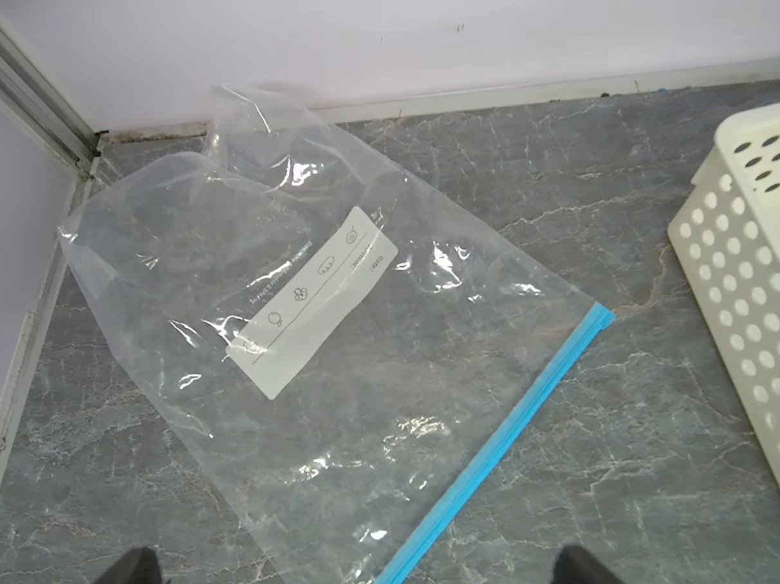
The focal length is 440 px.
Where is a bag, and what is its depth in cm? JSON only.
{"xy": [342, 336], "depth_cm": 32.4}
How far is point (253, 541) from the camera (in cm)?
28.8
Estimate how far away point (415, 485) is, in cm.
28.2
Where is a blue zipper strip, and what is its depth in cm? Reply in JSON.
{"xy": [600, 318], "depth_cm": 29.5}
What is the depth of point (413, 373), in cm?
30.6
